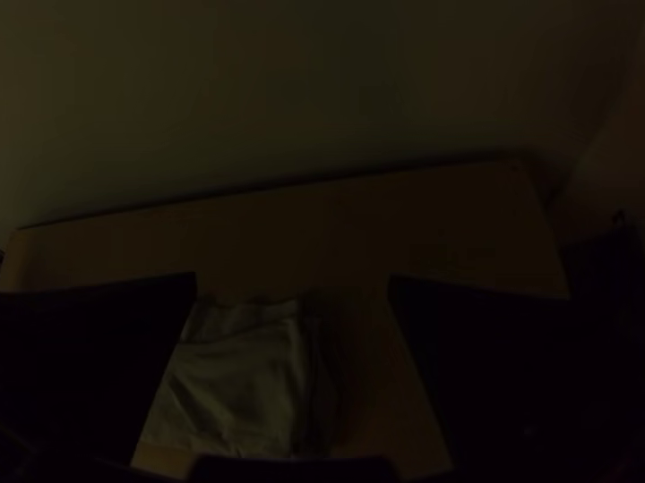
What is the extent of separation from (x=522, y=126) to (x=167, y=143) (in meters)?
0.56

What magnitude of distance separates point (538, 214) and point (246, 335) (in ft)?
1.43

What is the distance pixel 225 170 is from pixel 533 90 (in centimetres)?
49.8

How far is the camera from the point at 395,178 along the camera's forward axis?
17.02 inches

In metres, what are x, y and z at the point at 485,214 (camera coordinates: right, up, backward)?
(0.228, 0.032, -0.388)

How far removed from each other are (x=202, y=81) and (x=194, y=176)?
0.619 feet

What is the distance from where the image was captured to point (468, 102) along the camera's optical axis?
364 millimetres

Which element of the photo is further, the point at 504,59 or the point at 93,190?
the point at 93,190

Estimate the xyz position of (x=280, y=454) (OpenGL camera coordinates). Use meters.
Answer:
(-0.038, -0.240, -0.279)

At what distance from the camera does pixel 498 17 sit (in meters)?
0.24

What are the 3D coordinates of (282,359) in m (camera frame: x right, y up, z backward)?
(-0.043, -0.137, -0.336)

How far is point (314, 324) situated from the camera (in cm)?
35.1

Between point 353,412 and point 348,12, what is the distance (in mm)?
431

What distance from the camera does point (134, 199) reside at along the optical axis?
0.49m

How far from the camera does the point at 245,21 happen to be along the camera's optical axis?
24.3 centimetres

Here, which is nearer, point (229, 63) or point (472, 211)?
point (229, 63)

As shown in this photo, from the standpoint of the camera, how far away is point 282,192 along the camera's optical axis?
45.0 cm

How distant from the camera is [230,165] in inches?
17.52

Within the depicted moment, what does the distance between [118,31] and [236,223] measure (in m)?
0.31

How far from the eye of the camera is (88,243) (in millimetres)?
468

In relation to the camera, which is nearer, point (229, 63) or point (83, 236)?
point (229, 63)
